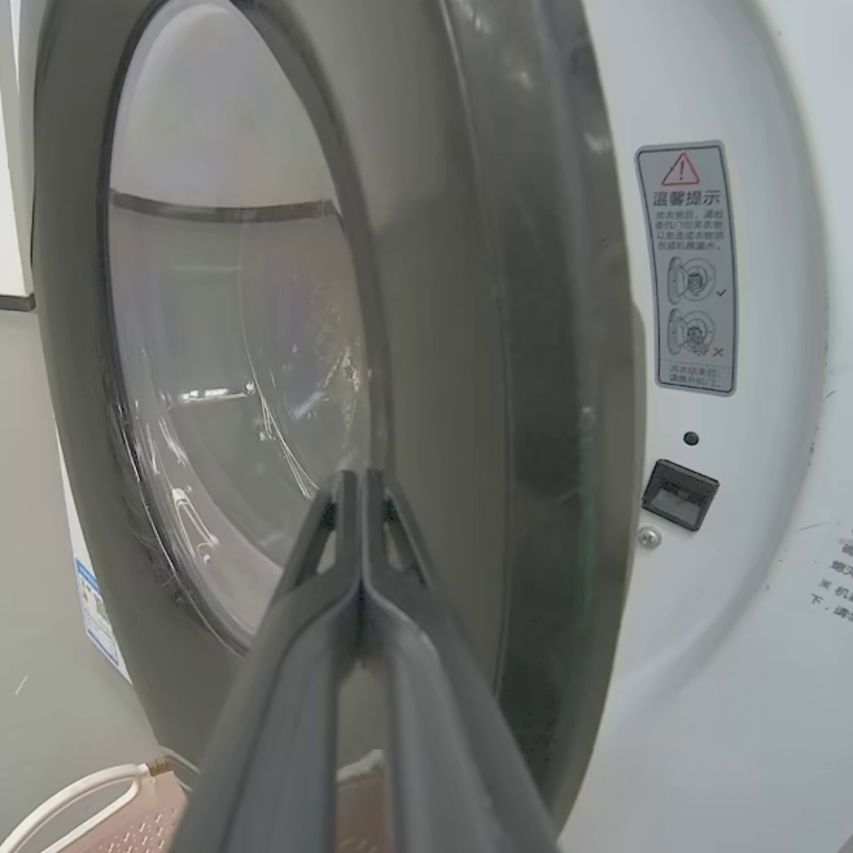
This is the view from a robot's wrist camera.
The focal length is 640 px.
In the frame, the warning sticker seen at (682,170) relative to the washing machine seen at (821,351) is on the left.
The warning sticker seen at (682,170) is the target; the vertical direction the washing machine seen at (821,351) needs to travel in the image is up.
